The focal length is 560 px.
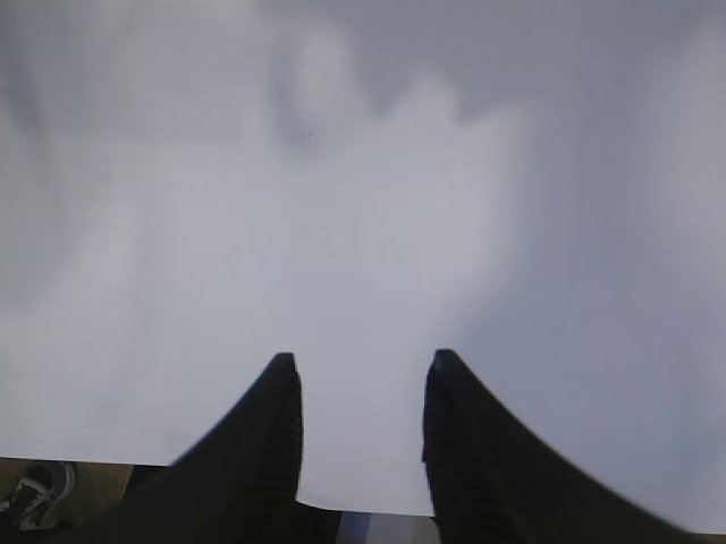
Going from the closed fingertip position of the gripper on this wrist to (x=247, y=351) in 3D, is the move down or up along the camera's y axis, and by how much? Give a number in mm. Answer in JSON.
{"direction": "down", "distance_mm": 26}

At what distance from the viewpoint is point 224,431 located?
0.085m

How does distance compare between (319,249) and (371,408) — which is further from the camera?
(371,408)

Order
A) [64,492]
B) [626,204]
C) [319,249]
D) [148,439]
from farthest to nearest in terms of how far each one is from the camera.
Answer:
[64,492] > [148,439] > [319,249] > [626,204]

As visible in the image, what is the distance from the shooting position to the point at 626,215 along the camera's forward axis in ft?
0.730

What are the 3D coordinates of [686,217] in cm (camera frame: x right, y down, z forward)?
(12.5, -1.3, 21.8)

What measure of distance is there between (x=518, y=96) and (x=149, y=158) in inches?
6.34

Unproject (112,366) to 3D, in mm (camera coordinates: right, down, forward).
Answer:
(-136, 62, 301)

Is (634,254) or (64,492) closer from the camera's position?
(634,254)

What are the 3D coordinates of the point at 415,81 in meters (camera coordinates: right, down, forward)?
(0.020, -0.066, 0.218)

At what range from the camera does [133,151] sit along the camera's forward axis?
0.825 feet

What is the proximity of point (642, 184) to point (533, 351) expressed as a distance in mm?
86

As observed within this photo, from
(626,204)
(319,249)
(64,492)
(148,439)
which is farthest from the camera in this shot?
(64,492)

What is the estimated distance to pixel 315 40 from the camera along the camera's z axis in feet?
0.718

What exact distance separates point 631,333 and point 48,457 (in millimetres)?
331

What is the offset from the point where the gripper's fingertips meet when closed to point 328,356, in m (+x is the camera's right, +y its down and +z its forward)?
(-0.017, 0.026, 0.152)

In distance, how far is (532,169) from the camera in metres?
0.222

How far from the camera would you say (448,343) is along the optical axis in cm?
25.9

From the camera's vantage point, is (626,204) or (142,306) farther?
(142,306)

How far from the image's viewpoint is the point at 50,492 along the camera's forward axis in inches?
34.33

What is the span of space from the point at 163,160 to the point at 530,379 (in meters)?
0.194

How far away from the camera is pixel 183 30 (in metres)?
0.227

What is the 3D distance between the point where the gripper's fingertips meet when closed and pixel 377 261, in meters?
0.130

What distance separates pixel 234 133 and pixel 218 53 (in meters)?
0.032

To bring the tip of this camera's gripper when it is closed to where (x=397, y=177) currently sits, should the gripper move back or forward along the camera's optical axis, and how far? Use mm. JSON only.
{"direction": "forward", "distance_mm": 112}

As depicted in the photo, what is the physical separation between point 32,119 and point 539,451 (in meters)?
0.263

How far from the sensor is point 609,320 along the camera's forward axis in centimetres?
24.0
